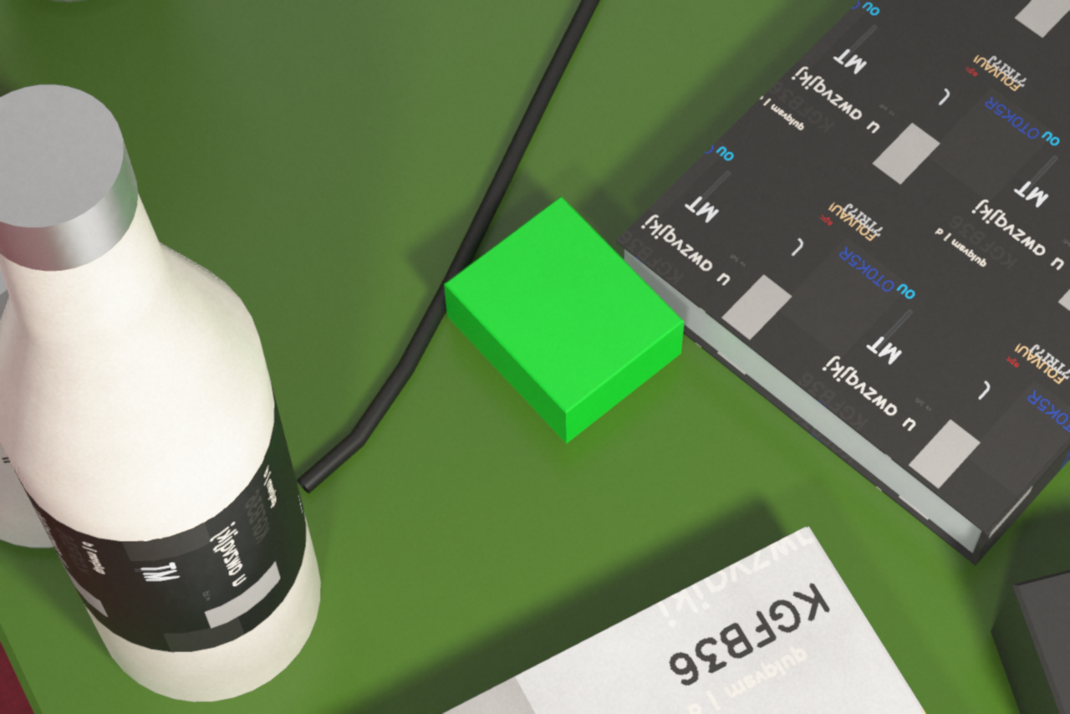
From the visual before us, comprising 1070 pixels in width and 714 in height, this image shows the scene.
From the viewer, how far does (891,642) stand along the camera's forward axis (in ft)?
2.14

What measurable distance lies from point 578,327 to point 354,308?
6.8cm

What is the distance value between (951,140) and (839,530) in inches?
4.52

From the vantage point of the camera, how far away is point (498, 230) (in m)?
0.71

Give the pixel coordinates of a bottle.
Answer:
(143, 417)

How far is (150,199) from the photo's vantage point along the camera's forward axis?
0.71 m

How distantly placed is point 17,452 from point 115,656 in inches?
5.17

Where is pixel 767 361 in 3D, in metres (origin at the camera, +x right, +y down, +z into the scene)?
(0.062, 0.001, 0.663)

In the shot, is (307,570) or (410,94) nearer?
(307,570)

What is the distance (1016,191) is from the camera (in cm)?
68.3

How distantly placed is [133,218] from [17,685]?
3.965ft

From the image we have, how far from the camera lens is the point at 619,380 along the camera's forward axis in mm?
669

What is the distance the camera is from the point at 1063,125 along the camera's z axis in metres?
0.69

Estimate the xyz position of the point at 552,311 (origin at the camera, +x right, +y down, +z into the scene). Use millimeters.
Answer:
(5, -12, 671)

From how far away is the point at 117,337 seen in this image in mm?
488

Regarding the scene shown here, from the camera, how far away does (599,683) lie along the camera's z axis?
622 mm

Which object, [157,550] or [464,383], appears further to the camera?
[464,383]
